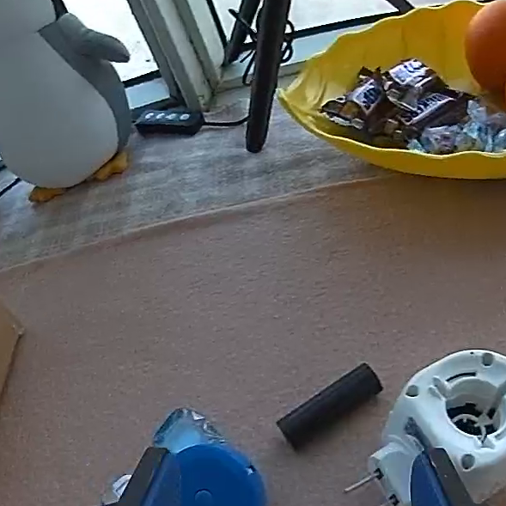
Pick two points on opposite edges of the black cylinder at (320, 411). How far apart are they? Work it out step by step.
Physical size ≈ 5.1 cm
Edge pixels: (284, 437), (374, 374)
Size in pixels = √((374 − 284)² + (437 − 374)²) = 110 px
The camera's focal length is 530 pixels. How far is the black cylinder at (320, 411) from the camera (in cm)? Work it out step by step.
Depth = focal length × physical size / size in pixels = 530 × 5.1 / 110 = 24.6 cm
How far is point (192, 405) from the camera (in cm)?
28.0
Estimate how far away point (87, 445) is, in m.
0.28
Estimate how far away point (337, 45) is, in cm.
37.4
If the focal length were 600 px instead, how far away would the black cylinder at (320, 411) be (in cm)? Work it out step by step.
Depth = focal length × physical size / size in pixels = 600 × 5.1 / 110 = 27.8 cm
